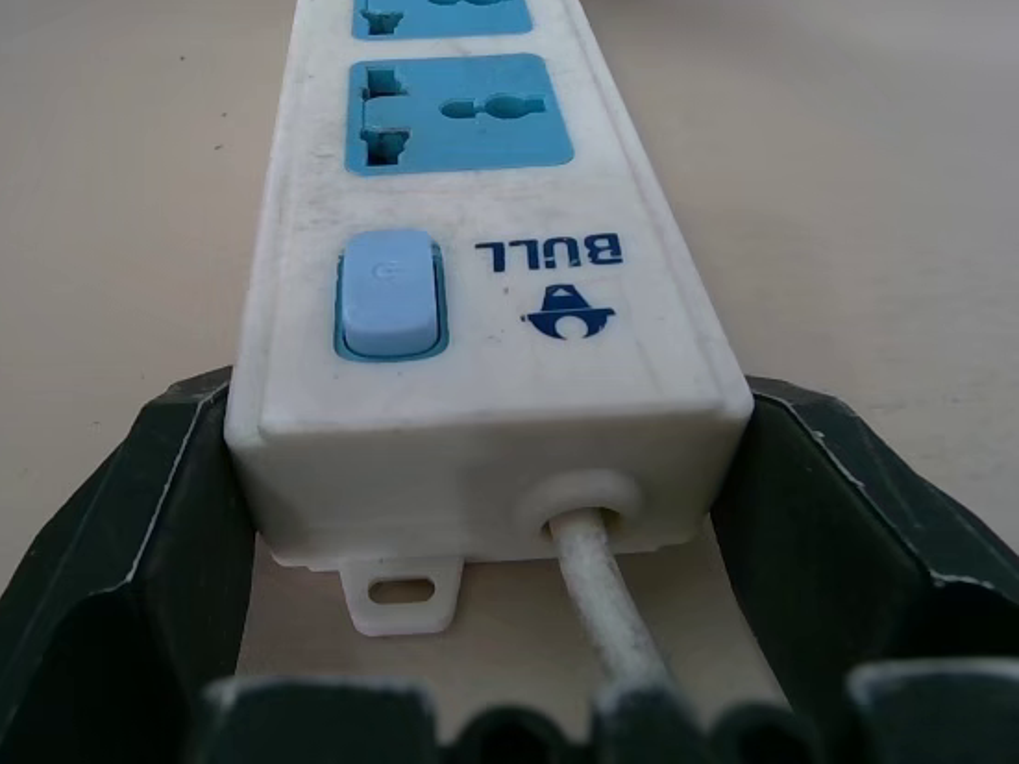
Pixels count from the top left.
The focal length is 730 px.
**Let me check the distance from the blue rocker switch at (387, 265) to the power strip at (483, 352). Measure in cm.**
1.5 cm

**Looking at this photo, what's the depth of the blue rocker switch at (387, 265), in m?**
0.083 m

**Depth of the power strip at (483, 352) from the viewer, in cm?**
7.8 cm

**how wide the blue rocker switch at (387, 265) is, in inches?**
0.4 in

